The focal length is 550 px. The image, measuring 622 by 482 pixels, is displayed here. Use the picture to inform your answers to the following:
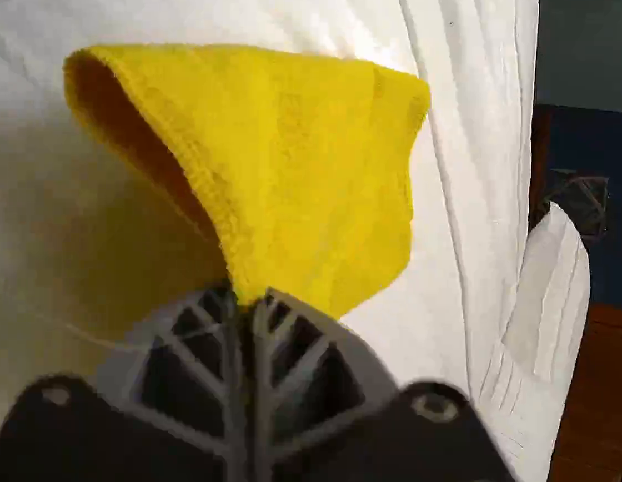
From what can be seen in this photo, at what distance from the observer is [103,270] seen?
17.4cm

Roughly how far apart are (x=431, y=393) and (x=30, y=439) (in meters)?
0.056

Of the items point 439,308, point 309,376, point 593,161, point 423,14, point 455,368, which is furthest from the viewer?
point 593,161

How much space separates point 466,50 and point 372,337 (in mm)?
265

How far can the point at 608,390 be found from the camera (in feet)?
6.346

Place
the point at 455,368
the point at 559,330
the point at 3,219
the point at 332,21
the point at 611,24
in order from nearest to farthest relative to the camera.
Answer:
the point at 3,219 < the point at 332,21 < the point at 455,368 < the point at 559,330 < the point at 611,24

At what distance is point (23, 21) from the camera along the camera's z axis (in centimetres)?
16.8

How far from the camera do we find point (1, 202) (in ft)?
0.506

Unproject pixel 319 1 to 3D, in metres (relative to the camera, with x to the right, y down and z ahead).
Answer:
(0.007, -0.122, 0.266)

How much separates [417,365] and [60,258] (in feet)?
1.461

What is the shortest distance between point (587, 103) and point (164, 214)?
9.387 feet

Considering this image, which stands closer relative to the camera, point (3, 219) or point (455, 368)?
point (3, 219)

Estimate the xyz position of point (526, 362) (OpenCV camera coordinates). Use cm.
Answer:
(53.0, 30.4, 139.1)

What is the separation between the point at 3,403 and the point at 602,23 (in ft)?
8.557

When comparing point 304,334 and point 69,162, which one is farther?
point 69,162

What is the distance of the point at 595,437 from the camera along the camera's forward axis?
1.870 metres

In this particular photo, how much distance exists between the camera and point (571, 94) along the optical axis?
2595 mm

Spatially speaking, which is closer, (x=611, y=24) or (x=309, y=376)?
(x=309, y=376)

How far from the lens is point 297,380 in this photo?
9.0 cm

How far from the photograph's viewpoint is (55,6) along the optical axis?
0.571 feet

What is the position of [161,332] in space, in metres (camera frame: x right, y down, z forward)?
(-0.027, 0.018, 0.101)

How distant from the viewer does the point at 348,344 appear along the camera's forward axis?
0.098m

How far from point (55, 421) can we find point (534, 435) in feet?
4.463
